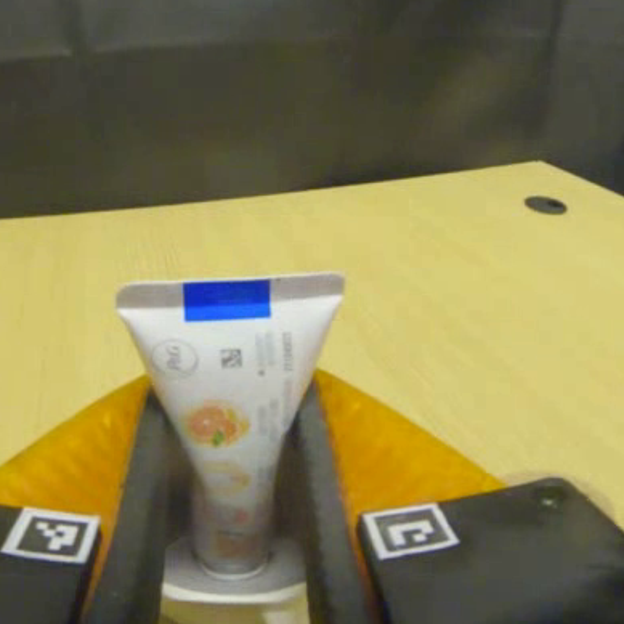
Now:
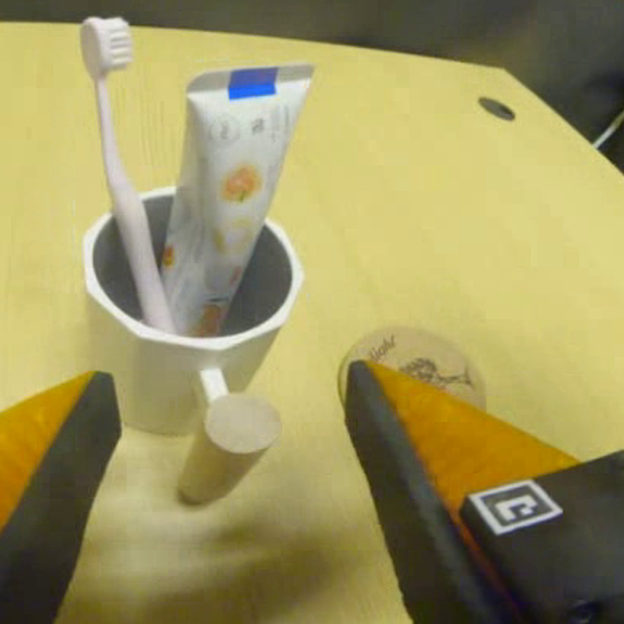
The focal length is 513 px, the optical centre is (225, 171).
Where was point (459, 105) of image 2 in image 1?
[506, 213]
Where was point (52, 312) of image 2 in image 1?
hidden
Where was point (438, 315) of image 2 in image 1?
[556, 460]
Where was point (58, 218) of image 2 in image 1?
hidden
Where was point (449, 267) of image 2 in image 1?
[555, 401]
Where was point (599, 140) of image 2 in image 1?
out of view
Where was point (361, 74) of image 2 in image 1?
[401, 205]
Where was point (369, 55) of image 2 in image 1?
[403, 182]
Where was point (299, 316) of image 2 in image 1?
hidden
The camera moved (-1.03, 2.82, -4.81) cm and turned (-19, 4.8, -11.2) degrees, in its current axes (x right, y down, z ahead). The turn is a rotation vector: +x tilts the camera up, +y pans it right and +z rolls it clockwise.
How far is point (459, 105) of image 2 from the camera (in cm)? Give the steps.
Same point in image 1: (506, 213)
Lens distortion: too large to triangulate
Estimated depth ≈ 61.0 cm
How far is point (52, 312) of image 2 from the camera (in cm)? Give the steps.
Same point in image 1: hidden, so can't triangulate
Estimated depth ≈ 26.5 cm
